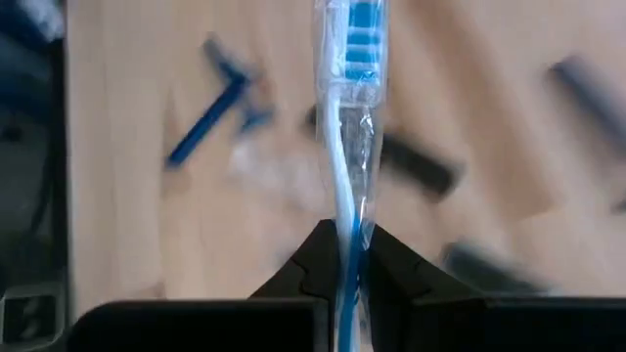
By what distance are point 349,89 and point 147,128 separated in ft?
0.884

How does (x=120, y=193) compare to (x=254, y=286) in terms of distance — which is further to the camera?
(x=120, y=193)

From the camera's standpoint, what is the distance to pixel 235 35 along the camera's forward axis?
30.8 centimetres

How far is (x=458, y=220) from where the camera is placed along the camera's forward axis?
22.6 centimetres

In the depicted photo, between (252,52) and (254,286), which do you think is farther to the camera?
(252,52)

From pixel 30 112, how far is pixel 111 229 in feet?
0.582

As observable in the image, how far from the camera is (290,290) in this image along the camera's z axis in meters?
0.060

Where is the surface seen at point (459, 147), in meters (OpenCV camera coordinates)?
(0.106, -0.022, 0.237)

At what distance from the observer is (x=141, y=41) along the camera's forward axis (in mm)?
334

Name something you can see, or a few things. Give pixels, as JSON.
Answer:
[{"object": "clear-wrapped blue-and-white toothbrush", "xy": [344, 127]}]

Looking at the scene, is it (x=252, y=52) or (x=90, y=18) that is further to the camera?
(x=90, y=18)

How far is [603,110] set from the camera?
8.70 inches

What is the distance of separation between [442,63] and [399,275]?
236 millimetres

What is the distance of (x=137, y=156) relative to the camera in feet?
0.983

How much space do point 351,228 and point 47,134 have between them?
1.251ft

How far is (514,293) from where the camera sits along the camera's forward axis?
8.09 inches

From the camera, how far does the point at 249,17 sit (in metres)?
0.310

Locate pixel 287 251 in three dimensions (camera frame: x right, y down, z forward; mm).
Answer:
(-24, 59, 246)
